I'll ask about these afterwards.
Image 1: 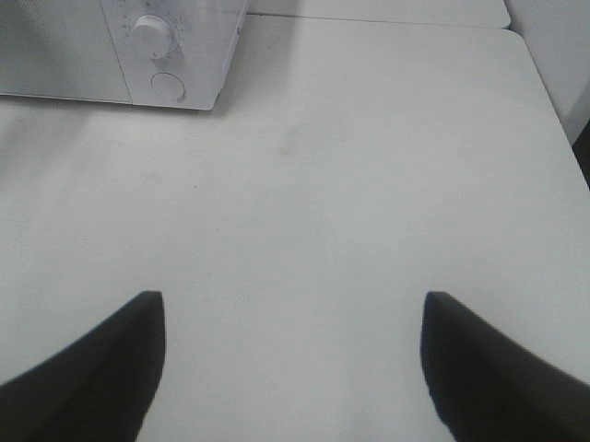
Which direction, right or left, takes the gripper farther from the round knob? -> Right
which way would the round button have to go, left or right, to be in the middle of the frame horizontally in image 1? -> Right
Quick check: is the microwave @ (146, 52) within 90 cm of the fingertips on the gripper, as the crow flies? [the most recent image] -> Yes
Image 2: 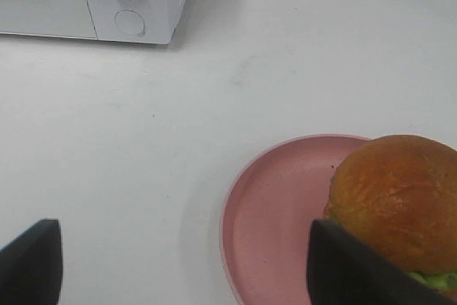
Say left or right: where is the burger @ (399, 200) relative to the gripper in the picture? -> Right
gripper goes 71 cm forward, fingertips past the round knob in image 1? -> Yes
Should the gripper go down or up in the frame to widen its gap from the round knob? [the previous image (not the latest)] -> Down
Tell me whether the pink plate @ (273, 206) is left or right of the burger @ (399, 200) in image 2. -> Left
